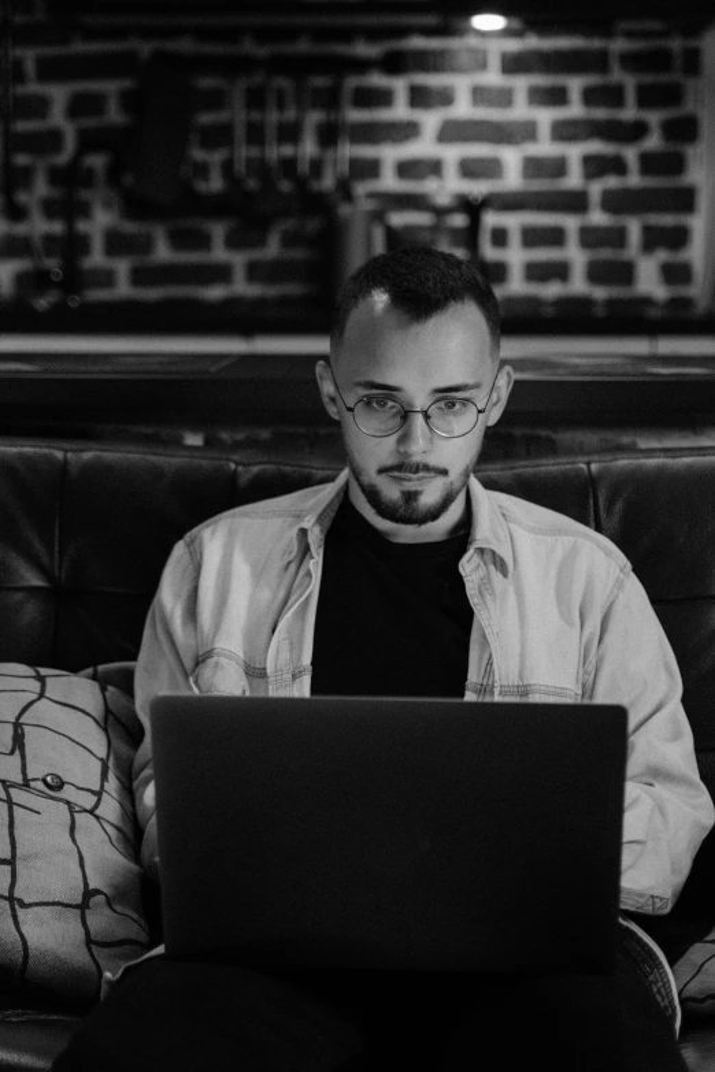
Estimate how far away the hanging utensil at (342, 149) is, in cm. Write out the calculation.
Edges: (344, 76), (344, 203)
Actual size ≈ 39.3 cm
Apparent size = 203 - 76 = 127 px
Focal length ≈ 1270 px
Distance = focal length × actual size / apparent size = 1270 × 39.3 / 127 = 393.0 cm
